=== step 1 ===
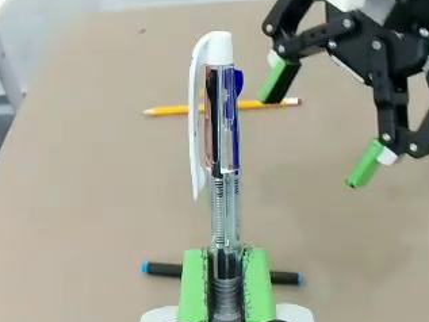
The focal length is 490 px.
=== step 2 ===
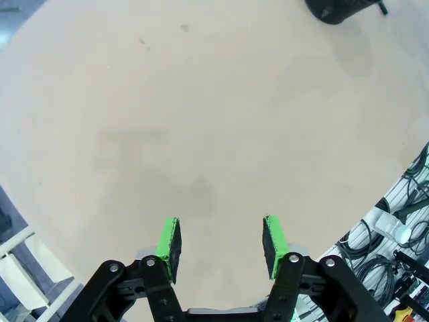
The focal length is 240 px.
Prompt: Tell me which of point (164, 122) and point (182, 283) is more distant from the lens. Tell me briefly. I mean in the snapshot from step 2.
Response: That's point (182, 283).

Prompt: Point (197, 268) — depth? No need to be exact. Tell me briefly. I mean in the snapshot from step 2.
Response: Looks like 345mm.

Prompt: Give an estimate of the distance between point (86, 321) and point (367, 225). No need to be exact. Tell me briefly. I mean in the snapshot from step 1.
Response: They're about 256mm apart.

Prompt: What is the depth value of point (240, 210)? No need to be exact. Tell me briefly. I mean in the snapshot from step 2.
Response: I'd say 334mm.

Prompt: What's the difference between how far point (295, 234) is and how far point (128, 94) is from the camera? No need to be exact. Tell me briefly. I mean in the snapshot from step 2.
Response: by 66mm

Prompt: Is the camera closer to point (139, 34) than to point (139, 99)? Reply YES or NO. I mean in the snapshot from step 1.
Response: NO.

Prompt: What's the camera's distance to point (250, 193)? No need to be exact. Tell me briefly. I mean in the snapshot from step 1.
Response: 459mm or so.

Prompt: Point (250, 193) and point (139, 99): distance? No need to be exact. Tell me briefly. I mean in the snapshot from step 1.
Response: ~197mm

